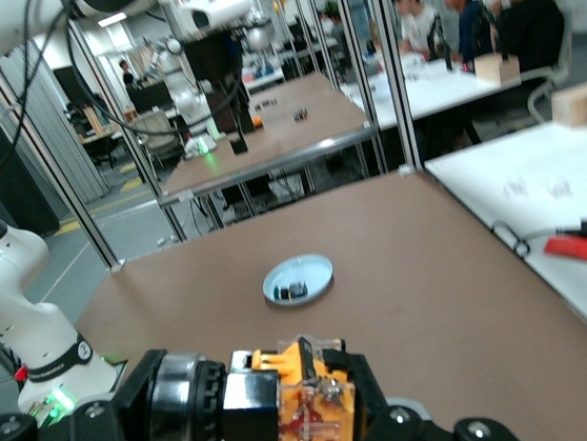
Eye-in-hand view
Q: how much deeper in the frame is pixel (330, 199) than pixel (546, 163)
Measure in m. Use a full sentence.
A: Depth-wise, pixel (330, 199) exceeds pixel (546, 163) by 0.24 m.
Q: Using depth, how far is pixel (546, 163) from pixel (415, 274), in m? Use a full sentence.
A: A string stretched from pixel (546, 163) to pixel (415, 274) would measure 0.59 m.
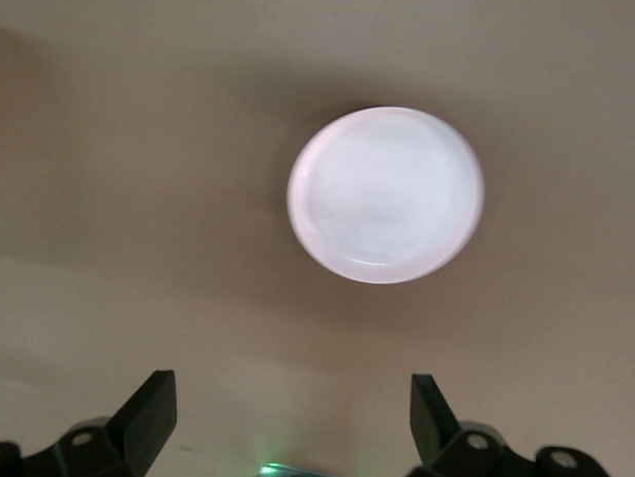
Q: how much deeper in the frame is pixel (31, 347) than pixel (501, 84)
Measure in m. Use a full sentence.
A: Depth-wise, pixel (31, 347) exceeds pixel (501, 84) by 0.19 m.
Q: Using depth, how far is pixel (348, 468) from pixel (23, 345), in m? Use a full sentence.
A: A string stretched from pixel (348, 468) to pixel (23, 345) would measure 0.50 m.
